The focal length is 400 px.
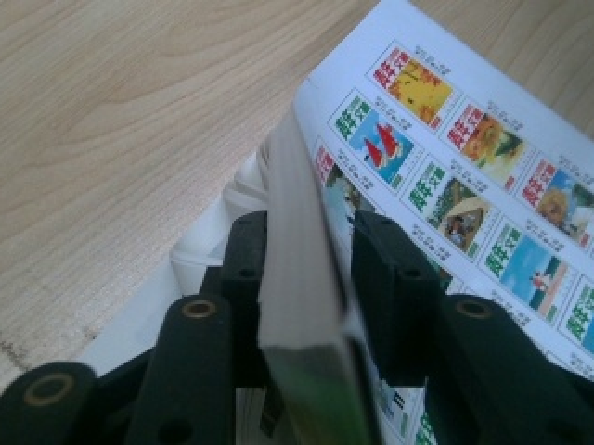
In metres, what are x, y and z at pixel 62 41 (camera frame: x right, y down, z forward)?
(-0.091, -0.070, 0.148)

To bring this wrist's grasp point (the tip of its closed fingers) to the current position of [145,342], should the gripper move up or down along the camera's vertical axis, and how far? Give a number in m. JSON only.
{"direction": "down", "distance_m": 0.033}

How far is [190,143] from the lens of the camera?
0.150 meters

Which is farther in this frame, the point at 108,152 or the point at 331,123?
the point at 331,123

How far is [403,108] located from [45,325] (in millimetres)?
159

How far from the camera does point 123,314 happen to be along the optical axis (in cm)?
13.1

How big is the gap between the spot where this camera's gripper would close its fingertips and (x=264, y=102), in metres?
0.075

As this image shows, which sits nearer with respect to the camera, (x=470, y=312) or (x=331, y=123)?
(x=470, y=312)

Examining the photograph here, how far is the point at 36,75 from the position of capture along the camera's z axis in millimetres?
143

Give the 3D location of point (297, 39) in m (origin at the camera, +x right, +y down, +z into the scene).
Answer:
(0.000, -0.078, 0.172)

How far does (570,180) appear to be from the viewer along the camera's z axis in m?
0.182

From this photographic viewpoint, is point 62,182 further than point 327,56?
No

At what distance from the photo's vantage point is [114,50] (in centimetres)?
15.2

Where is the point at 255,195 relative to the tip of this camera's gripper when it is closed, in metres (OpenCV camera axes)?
(-0.017, -0.017, 0.033)

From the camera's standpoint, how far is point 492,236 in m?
0.166

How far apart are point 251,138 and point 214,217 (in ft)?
0.118

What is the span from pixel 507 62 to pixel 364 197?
0.106 meters

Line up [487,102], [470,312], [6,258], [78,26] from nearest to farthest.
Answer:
[470,312] < [6,258] < [78,26] < [487,102]

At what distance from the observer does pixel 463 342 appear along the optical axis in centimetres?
6.4

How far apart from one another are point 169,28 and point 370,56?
0.281 feet

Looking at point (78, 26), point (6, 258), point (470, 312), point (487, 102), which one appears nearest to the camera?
point (470, 312)

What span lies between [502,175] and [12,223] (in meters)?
0.190

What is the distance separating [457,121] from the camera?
0.179 metres

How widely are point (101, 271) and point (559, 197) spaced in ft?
0.609

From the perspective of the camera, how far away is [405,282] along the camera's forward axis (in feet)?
0.246

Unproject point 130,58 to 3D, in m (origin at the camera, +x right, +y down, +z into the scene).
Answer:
(-0.065, -0.064, 0.153)

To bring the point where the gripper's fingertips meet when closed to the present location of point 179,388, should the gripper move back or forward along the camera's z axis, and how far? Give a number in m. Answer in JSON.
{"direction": "back", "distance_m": 0.061}
